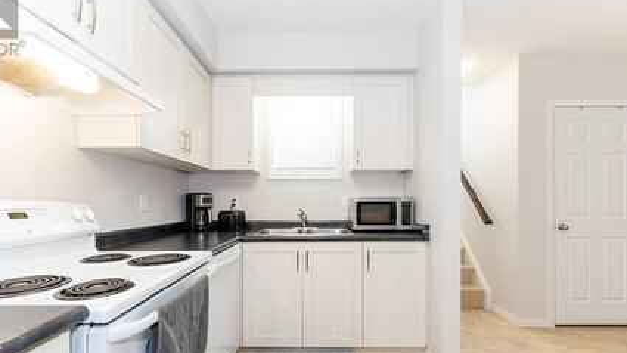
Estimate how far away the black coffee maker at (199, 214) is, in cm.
308.0
